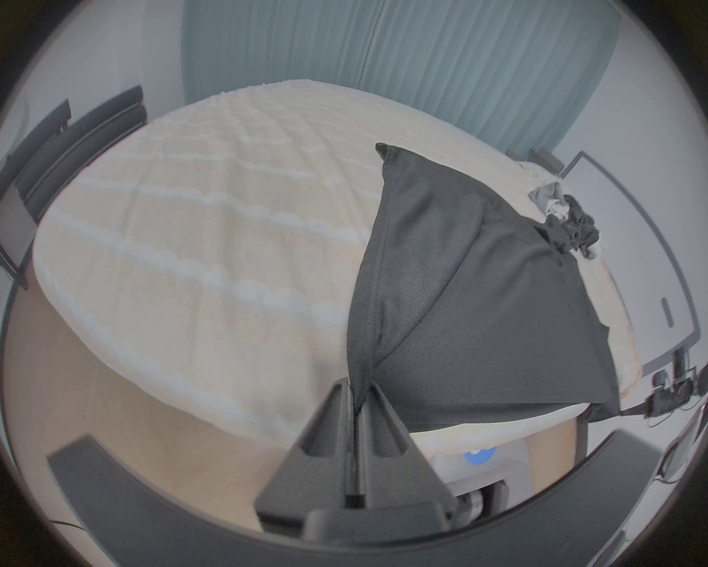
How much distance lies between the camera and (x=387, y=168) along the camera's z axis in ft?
0.79

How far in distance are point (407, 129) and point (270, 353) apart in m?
0.62

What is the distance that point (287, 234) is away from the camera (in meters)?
0.15

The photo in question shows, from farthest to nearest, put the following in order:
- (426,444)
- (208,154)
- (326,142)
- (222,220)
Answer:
1. (326,142)
2. (208,154)
3. (222,220)
4. (426,444)

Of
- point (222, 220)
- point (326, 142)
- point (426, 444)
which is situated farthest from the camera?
point (326, 142)

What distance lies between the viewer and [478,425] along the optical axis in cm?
11.0

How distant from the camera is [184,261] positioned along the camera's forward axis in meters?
0.11

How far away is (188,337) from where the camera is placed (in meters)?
0.09

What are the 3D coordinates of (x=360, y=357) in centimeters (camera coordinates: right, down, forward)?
(0.4, 4.6, 11.2)

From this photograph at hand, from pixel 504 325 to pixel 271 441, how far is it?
0.21 metres

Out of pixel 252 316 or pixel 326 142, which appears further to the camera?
pixel 326 142

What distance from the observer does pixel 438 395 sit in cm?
11.5

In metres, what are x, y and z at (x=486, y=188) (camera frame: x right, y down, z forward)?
(0.241, -0.170, 0.281)

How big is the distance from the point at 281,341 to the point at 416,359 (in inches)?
3.58

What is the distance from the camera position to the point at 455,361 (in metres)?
0.13

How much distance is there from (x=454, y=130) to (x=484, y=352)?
113.9 centimetres

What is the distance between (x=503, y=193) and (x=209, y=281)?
0.59 meters

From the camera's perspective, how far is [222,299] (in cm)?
10.8

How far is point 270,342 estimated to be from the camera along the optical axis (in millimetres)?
105

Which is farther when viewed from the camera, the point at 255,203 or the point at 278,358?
the point at 255,203

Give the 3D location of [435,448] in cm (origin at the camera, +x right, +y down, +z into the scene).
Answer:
(5.7, 11.4, 9.9)

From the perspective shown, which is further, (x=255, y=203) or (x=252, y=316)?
(x=255, y=203)

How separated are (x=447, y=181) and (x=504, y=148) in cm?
177.7
